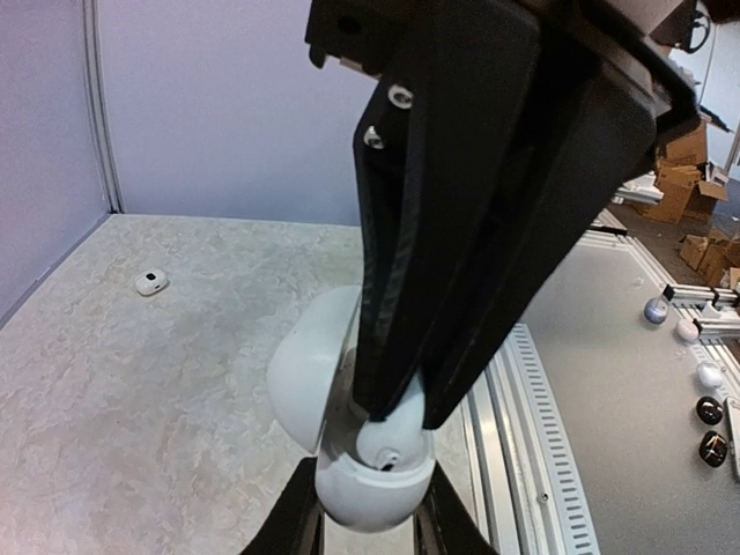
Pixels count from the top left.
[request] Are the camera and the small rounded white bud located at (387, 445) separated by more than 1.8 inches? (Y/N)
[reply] Y
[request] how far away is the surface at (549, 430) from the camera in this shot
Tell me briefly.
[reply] Estimated at 16.0 inches.
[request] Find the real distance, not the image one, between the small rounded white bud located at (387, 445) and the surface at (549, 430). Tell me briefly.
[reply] roughly 16.8 inches
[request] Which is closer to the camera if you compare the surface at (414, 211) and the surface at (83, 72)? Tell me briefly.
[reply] Closer: the surface at (414, 211)
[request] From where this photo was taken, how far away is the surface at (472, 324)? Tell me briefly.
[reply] 2.6 inches from the camera.
